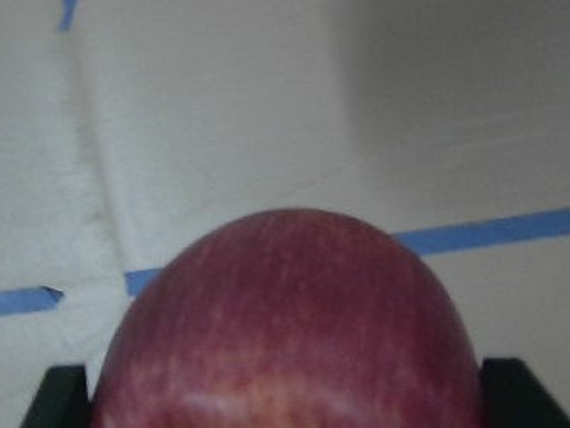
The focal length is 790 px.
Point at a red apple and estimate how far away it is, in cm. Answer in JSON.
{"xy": [290, 371], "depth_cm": 11.9}
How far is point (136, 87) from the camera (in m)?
0.282
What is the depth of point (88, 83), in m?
0.284
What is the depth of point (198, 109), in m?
0.281
